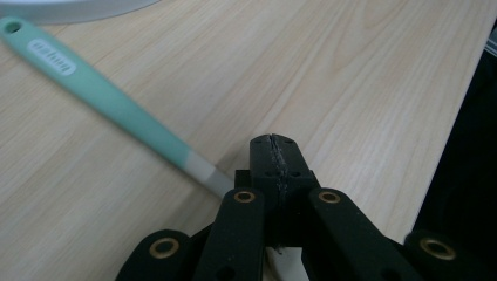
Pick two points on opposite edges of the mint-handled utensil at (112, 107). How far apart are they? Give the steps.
Physical size ≈ 1.3 cm
Edges: (106, 117), (123, 93)
Size in the image = √((123 − 106)² + (117 − 93)²) = 29 px
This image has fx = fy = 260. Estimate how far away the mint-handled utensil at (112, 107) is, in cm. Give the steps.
Depth = focal length × physical size / size in the image = 260 × 1.3 / 29 = 11.7 cm
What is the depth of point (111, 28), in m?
0.127
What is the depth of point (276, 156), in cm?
8.7
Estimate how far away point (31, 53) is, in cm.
11.2
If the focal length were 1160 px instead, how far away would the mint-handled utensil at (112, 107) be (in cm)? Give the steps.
Depth = focal length × physical size / size in the image = 1160 × 1.3 / 29 = 52.0 cm
